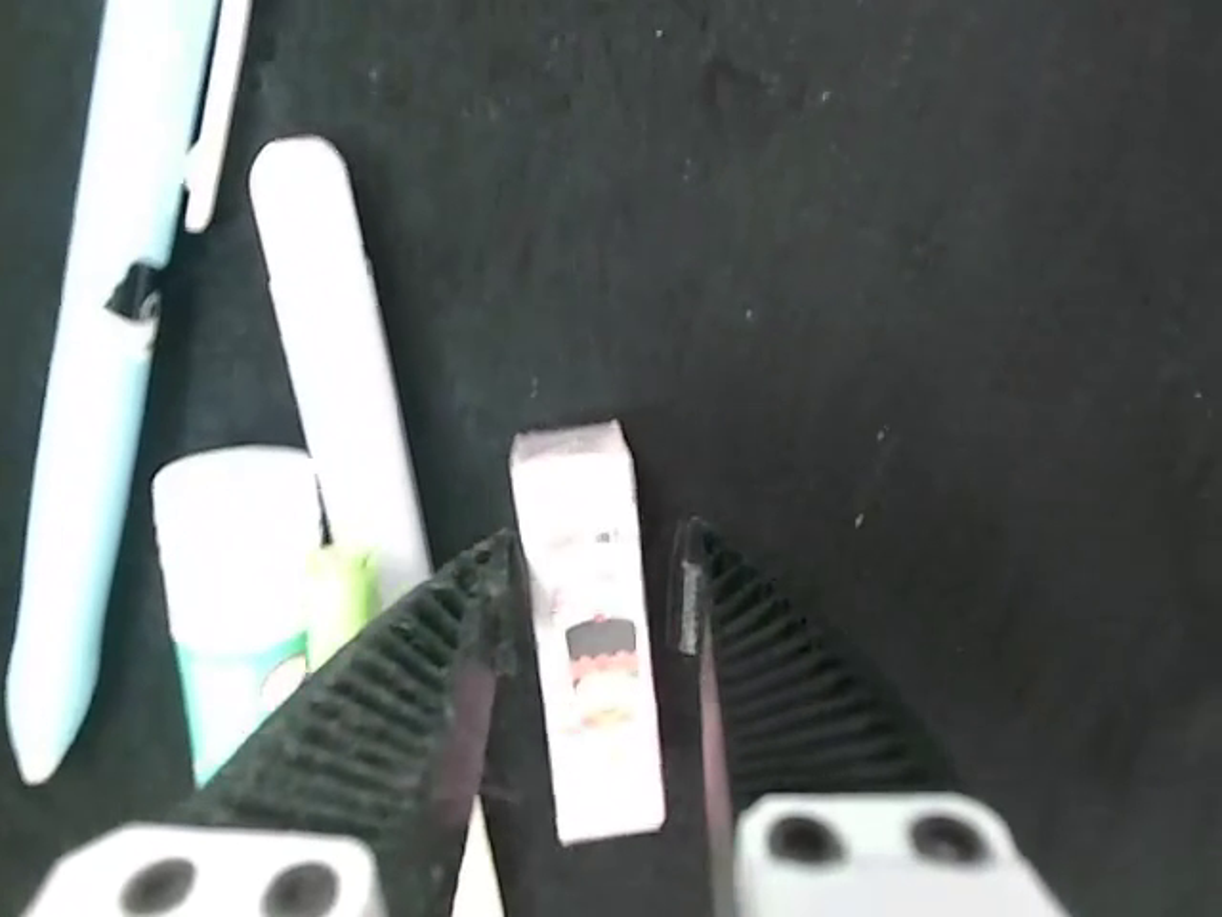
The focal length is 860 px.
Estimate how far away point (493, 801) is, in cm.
14.7
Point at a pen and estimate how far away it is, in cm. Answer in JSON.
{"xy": [105, 383], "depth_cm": 12.1}
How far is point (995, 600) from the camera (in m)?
0.138
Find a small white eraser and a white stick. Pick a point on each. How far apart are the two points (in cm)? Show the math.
Small white eraser: at (583, 652), depth: about 12.3 cm
White stick: at (346, 363), depth: about 12.0 cm
Offset in the image plane: about 5.2 cm
Depth offset = 12.3 - 12.0 = 0.3 cm
Total distance = sqrt(offset in the image plane^2 + depth offset^2) = sqrt(5.2^2 + 0.3^2) = 5.2 cm
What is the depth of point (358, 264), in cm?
11.7
